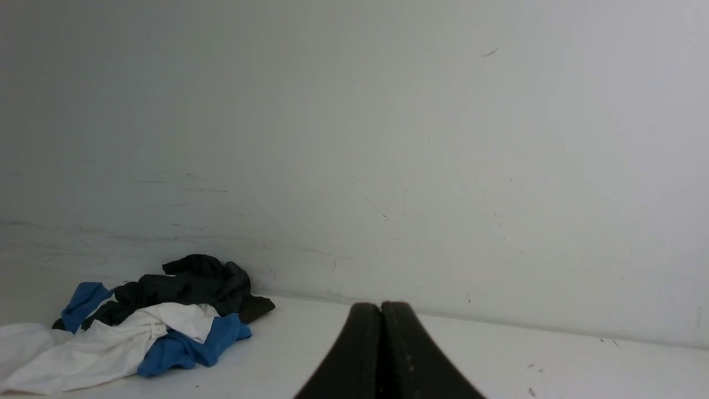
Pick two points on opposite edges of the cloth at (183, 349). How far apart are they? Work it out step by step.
True size ≈ 17.1 cm
Edges: (141, 362), (250, 331)
Size in pixels = √((250 − 141)² + (362 − 331)²) = 113 px
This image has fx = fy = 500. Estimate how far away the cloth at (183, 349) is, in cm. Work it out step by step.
Distance = focal length × true size / size in pixels = 500 × 17.1 / 113 = 75.7 cm
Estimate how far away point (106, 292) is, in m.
0.99
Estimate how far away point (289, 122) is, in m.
0.92
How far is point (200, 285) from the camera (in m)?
0.93
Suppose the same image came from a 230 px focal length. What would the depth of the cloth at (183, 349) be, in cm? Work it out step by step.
Distance = focal length × true size / size in pixels = 230 × 17.1 / 113 = 34.8 cm
